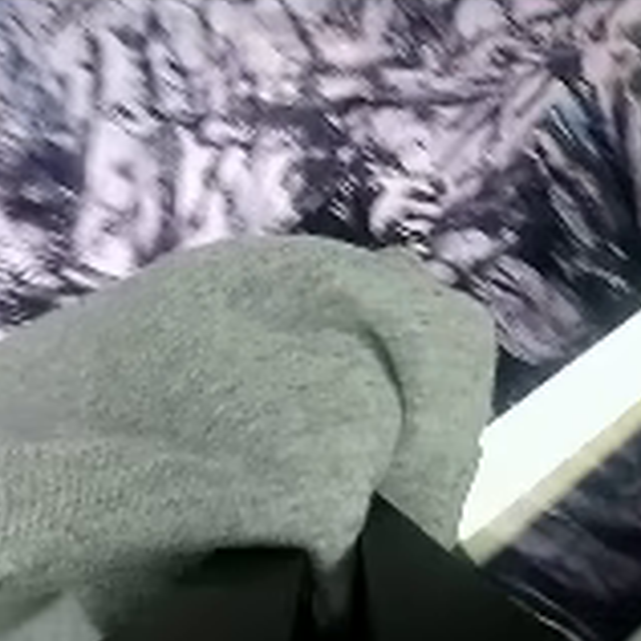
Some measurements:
- Who's closer to the camera, the spot at (139, 249) or the spot at (586, 103)?
- Going with the spot at (139, 249).
- Who's closer to the camera, the spot at (123, 160) or the spot at (509, 123)?
- Going with the spot at (123, 160).
- Who's closer to the camera, the spot at (415, 54) or the spot at (622, 594)?
- Going with the spot at (622, 594).
- Checking: how far is the spot at (229, 70) from my camera right now (cm)?
- The spot at (229, 70) sits about 62.9 cm away.
- What is the distance between the spot at (415, 54) and the spot at (139, 249), measured point to point (cm)?
- Around 25.4 cm, point to point.
